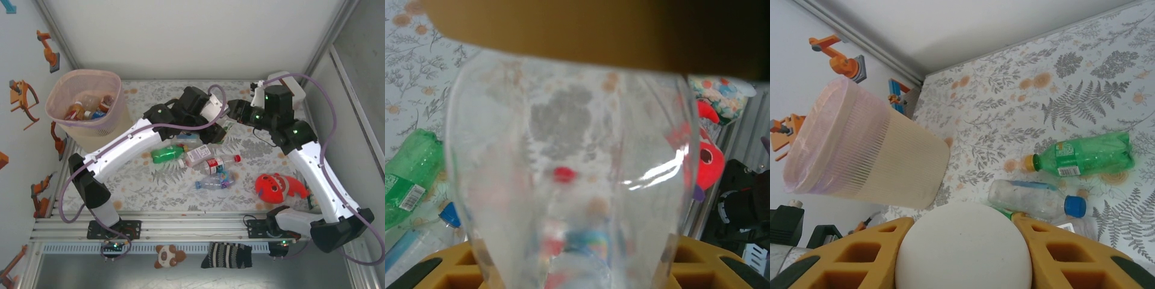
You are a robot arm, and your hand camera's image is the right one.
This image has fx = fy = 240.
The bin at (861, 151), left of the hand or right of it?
left

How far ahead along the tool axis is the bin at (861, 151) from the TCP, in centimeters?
32.6

